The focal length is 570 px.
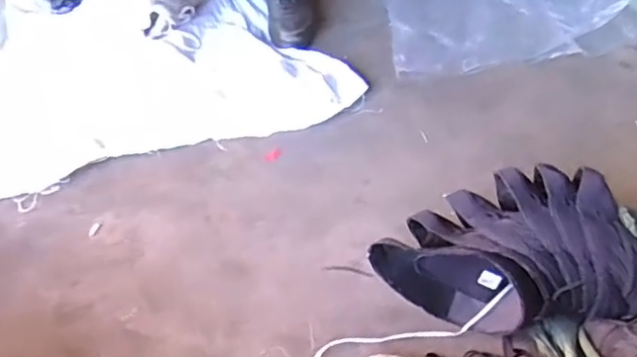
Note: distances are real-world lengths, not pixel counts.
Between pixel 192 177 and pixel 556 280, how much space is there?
640mm

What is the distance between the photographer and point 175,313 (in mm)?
875

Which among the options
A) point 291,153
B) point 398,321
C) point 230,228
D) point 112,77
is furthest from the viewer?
point 112,77

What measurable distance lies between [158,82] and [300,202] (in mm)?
435

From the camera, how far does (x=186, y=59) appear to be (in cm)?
122.6

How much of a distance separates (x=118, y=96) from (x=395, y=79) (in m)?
0.56

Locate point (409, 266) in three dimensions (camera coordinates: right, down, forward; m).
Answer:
(0.137, 0.132, 0.847)

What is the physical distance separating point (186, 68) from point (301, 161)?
0.35 m

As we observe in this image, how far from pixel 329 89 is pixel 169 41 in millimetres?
385

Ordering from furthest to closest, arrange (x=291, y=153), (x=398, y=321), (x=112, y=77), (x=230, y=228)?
(x=112, y=77), (x=291, y=153), (x=230, y=228), (x=398, y=321)

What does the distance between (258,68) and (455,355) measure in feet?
2.28

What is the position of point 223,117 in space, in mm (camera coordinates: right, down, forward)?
(-186, -121, 1130)

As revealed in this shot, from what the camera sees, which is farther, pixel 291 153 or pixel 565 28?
pixel 565 28

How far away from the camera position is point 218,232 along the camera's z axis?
0.96 meters

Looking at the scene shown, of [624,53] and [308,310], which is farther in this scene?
[624,53]

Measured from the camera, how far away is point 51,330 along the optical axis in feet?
2.86

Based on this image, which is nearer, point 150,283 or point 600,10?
point 150,283

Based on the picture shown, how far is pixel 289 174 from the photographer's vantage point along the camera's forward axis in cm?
103.5

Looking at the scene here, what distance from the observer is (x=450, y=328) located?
840 millimetres

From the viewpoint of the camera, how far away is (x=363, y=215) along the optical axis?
0.96 meters

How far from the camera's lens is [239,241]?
37.24 inches

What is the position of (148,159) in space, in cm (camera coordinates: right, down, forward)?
(-31.4, -3.6, 107.8)

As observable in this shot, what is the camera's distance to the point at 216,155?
1.08 metres
